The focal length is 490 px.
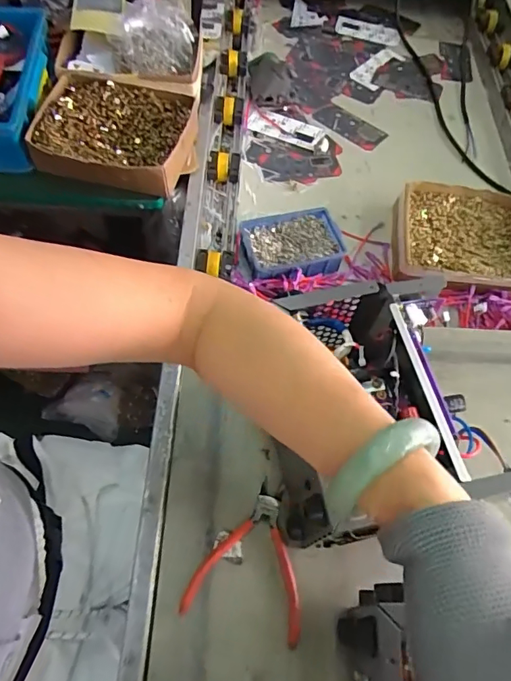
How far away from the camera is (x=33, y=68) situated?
0.760m

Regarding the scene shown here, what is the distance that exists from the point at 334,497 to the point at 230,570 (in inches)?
11.01

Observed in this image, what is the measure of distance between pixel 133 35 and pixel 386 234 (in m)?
0.526

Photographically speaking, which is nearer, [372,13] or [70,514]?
[70,514]

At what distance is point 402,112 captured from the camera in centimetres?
99.4

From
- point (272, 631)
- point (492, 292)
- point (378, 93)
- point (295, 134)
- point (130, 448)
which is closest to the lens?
point (272, 631)

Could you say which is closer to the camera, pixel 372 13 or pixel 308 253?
pixel 308 253

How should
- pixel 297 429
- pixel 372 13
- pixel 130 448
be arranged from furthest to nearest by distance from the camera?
1. pixel 372 13
2. pixel 130 448
3. pixel 297 429

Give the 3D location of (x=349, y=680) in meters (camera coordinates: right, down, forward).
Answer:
(0.082, 0.296, 0.425)

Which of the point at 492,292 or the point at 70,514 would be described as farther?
the point at 492,292

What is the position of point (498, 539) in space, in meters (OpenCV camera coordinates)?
(0.102, 0.083, 0.204)

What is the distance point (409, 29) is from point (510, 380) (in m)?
0.976

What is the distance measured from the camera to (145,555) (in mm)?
477

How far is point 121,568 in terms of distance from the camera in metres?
0.584

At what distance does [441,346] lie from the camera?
624 mm

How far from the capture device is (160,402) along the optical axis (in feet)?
1.841

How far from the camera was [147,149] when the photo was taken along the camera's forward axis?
72.1 centimetres

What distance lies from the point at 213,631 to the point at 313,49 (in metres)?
1.135

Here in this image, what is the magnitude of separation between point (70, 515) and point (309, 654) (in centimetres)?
29.2

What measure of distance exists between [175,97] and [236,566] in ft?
2.202

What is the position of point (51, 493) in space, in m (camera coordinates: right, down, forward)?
(-0.231, 0.173, 0.550)

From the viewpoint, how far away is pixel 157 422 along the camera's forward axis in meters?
0.548

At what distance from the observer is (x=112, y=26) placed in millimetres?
793
